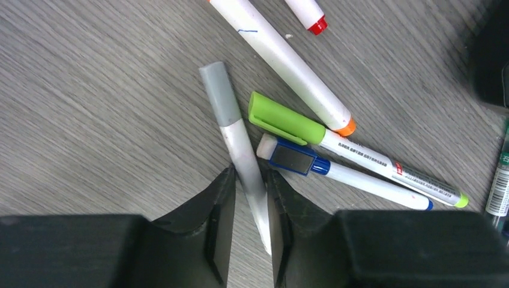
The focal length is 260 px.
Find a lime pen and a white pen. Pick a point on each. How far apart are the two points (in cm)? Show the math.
Lime pen: pixel (271, 116), depth: about 12.8 cm
White pen: pixel (214, 75), depth: about 12.3 cm
Offset across the image: about 3.3 cm
Depth offset = 12.8 - 12.3 = 0.5 cm
Straight-line distance = sqrt(offset across the image^2 + depth offset^2) = sqrt(3.3^2 + 0.5^2) = 3.3 cm
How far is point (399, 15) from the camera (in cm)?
12.2
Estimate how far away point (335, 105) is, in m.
0.128
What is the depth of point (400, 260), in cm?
3.1
